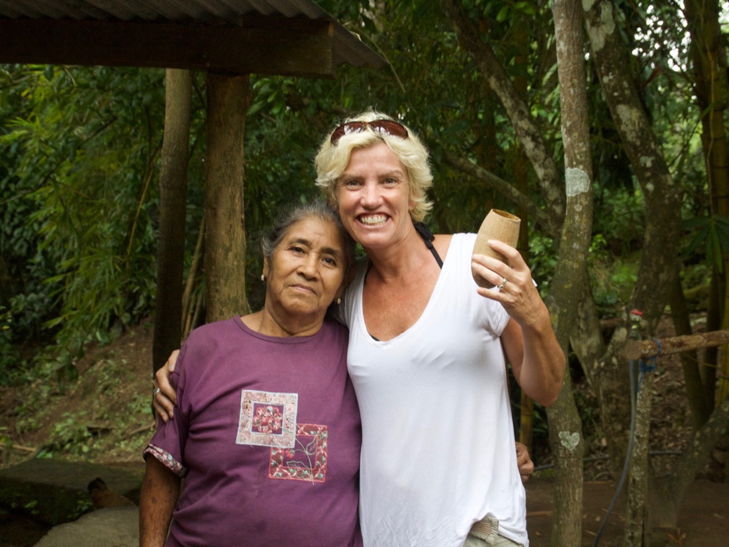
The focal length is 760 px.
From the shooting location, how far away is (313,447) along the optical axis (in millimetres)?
1965

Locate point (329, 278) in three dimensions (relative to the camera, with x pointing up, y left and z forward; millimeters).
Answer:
(-14, 97, 2114)

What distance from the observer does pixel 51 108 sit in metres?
5.39

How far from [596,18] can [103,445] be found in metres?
7.75

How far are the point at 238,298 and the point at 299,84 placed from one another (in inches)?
68.9

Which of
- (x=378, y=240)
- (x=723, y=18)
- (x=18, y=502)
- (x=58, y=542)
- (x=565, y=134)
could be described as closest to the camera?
(x=378, y=240)

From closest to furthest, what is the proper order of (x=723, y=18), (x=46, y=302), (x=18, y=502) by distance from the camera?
(x=18, y=502)
(x=723, y=18)
(x=46, y=302)

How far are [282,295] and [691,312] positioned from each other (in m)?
7.70

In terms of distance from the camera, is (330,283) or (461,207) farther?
(461,207)

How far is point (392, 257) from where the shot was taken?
2043mm

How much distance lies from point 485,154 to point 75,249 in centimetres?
307

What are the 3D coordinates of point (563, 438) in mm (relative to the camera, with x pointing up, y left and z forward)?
(-623, -751, 2878)

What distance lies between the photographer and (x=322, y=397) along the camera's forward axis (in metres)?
2.02

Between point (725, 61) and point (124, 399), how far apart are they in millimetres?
7974

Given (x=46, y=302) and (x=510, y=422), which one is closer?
(x=510, y=422)

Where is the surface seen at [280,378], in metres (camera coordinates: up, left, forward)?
(-0.28, 0.22, 2.02)

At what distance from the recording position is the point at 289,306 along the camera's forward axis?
2.06 meters

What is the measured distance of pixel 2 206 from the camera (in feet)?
35.7

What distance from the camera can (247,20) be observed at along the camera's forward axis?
263 cm

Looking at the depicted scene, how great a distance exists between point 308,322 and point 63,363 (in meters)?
4.25

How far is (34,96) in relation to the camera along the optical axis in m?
5.50

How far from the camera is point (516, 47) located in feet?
14.6

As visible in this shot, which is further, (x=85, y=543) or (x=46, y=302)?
(x=46, y=302)
